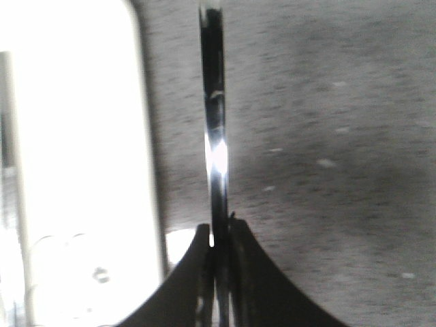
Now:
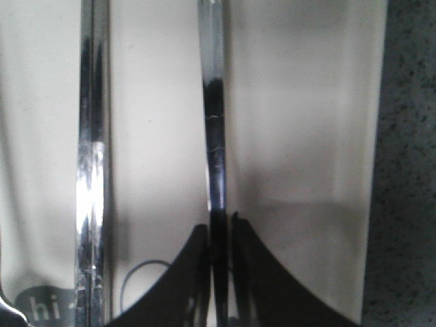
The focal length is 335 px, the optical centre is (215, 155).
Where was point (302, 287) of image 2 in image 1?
on the gripper
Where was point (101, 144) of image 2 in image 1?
[11, 169]
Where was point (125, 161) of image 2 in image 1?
[25, 178]
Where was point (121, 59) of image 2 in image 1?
[20, 121]
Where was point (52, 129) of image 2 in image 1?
out of view
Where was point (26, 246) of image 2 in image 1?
out of view
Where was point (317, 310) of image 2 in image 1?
on the gripper
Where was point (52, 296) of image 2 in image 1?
out of view
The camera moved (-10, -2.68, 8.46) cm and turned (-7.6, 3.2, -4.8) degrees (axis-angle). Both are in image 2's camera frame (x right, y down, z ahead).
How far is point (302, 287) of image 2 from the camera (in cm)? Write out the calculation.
In image 1: it moves with the camera, so can't triangulate
Depth ~ 7.5 cm
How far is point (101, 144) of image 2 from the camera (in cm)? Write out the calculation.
In image 1: (11, 169)
Lens distortion: small
Without the rotation = (11, 169) rotated by (7.6, -3.2, 4.8) degrees = (-16, 105)
Parallax in x = -16 - 101 = -117 px
Pixels from centre = -16 - 215 = -231 px
Depth = (focal length * move right - pixels from centre * move ahead) / parallax = (335 * (-10) - (-231) * 8.46) / (-117) = (-3350 - (-1954.26)) / (-117) = -1395.74 / (-117) = 11.9 cm
